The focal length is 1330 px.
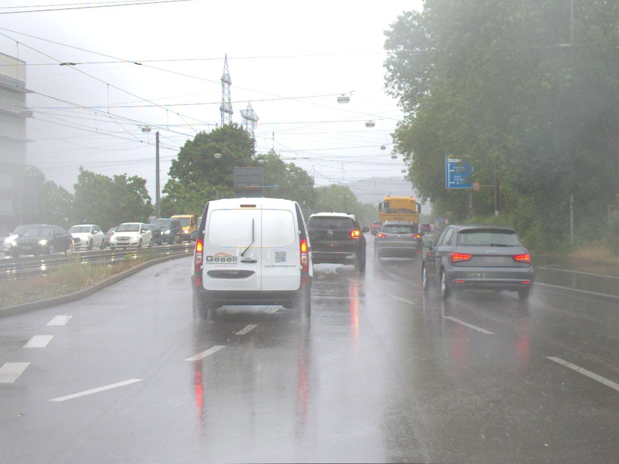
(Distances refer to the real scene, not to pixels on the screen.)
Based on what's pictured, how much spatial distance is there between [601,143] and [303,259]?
26772 millimetres

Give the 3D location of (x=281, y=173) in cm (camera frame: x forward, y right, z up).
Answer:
(1860, -39, 82)

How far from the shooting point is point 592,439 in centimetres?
941

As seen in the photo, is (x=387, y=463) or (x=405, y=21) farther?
(x=405, y=21)

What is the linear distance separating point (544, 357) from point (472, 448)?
14.9 metres

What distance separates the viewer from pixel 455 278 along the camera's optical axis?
24.3 metres

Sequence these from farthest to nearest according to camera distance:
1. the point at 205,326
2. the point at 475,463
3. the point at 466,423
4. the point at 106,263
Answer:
the point at 106,263 > the point at 205,326 > the point at 466,423 > the point at 475,463

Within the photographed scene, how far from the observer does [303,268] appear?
18552 millimetres

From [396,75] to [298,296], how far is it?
2399 inches

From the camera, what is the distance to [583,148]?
43811mm

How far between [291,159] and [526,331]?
23.1 feet

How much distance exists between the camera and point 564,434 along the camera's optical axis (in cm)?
951

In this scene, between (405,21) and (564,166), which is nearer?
(564,166)

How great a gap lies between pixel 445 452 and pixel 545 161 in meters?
41.6

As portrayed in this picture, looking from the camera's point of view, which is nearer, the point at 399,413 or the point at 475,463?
the point at 475,463

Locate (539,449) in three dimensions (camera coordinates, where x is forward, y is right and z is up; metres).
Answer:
(8.91, 1.54, -1.45)

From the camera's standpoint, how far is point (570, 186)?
159ft

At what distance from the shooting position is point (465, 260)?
23.7 metres

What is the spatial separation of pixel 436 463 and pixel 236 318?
34.1 ft

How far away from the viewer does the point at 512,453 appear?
8.63m

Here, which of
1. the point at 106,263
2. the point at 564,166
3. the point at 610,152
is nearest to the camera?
the point at 106,263

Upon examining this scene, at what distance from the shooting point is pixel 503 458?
334 inches

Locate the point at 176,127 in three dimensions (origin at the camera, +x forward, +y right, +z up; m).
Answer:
(18.47, -1.84, 1.45)
